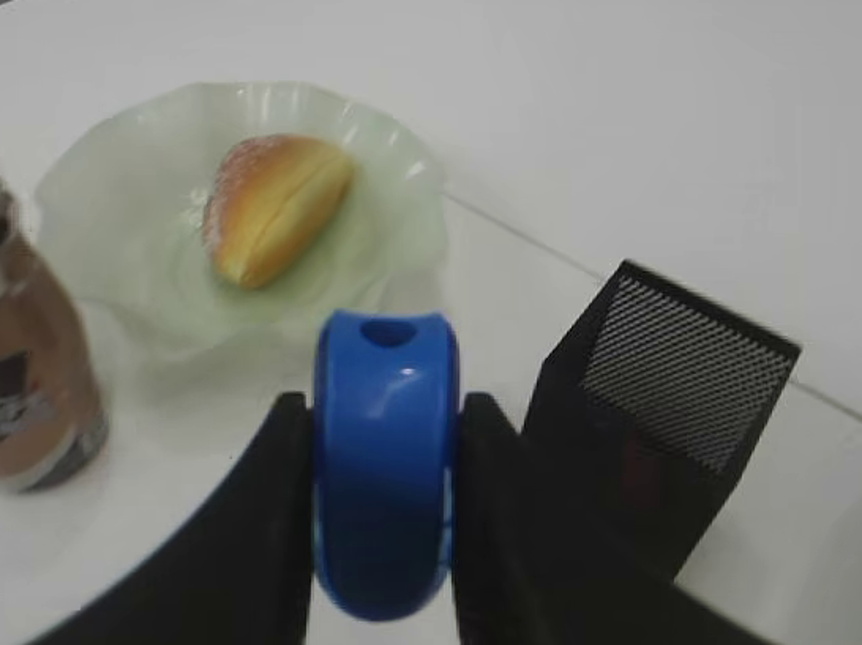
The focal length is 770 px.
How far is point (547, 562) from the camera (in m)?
0.074
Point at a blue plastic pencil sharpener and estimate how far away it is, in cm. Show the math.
Pixel: (384, 458)
Edges: (386, 316), (386, 622)
Apparent size = 622 - 316 = 306 px
True size ≈ 4.3 cm
Distance = focal length * true size / apparent size = 770 * 4.3 / 306 = 10.8 cm
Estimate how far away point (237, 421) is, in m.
0.378
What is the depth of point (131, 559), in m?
0.327
